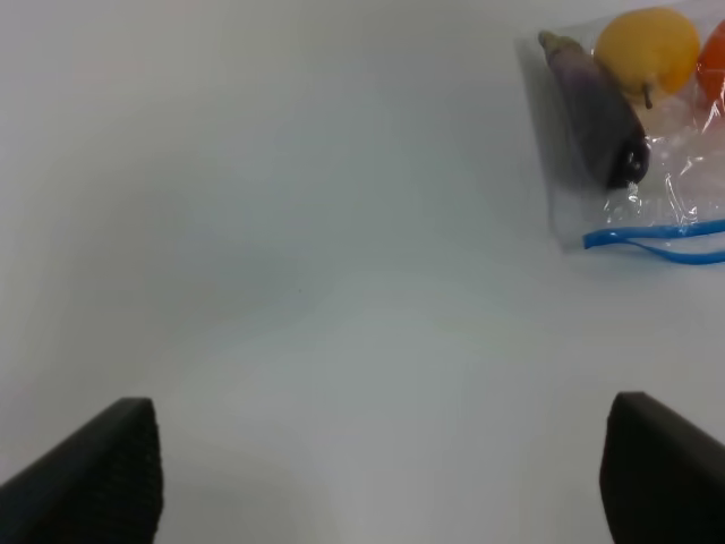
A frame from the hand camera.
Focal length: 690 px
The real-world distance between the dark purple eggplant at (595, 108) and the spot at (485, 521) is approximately 29.1 centimeters.
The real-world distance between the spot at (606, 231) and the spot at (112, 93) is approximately 39.3 centimeters.
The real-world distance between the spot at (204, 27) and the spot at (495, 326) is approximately 37.8 centimeters.
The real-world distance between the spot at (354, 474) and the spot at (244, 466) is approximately 5.9 centimeters.
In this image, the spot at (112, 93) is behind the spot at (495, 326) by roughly 12.3 centimeters.
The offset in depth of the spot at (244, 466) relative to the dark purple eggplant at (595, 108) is -11.1 centimeters.
